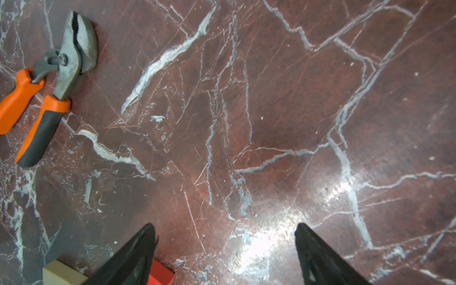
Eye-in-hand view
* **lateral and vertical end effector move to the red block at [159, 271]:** Left: 7.0 centimetres; down: 10.5 centimetres
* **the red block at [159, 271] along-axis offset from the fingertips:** 3.1 centimetres
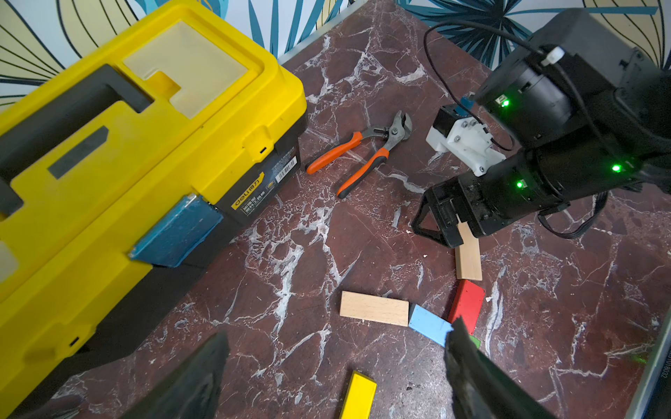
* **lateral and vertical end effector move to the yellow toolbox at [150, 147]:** Left: 14.7 centimetres; up: 4.4 centimetres
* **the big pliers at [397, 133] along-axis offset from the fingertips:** 34.7 centimetres
